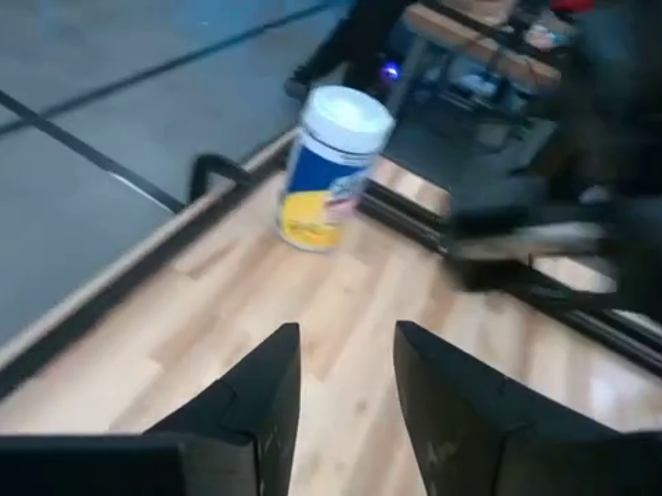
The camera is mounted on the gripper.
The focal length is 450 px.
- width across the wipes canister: 4.2 inches
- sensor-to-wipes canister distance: 20.7 inches
